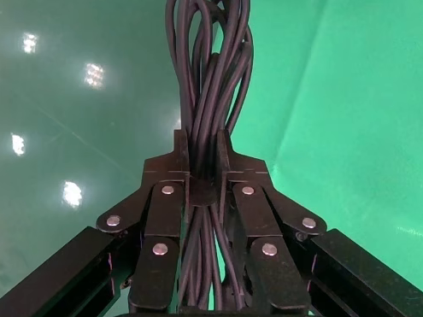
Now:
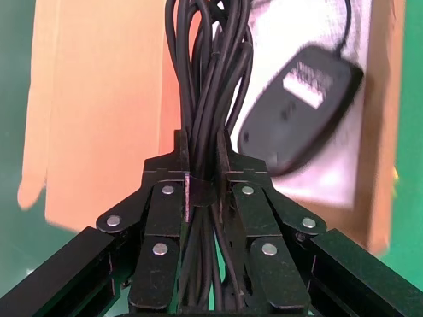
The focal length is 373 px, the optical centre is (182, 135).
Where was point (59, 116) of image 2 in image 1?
out of view
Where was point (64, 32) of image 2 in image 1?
out of view
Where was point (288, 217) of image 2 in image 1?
on the gripper
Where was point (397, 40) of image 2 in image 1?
out of view
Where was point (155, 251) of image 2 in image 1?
on the gripper
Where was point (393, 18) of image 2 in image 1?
out of view
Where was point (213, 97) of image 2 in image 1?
moved
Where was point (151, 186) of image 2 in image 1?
on the gripper
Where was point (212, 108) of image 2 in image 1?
moved
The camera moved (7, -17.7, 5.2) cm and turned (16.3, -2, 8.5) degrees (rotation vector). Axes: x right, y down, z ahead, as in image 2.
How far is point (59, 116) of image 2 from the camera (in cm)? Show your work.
Same point in image 1: out of view, so can't triangulate
Depth ~ 44.1 cm
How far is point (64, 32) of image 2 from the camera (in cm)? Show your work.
Same point in image 1: out of view, so can't triangulate
Depth ~ 44.8 cm
